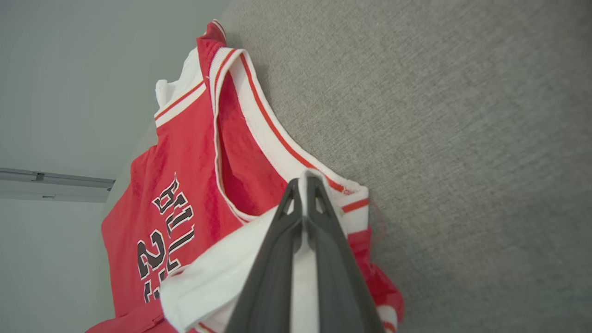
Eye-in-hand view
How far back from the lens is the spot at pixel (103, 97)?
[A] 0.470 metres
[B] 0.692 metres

[B]

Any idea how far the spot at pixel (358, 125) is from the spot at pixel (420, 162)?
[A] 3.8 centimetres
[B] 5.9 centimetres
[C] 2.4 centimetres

[A]

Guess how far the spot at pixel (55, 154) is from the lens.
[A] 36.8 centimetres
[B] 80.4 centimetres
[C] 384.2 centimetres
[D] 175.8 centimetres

[B]

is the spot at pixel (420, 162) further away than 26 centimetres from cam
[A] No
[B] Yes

[A]

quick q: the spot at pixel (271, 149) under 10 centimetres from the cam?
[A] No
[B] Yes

[A]

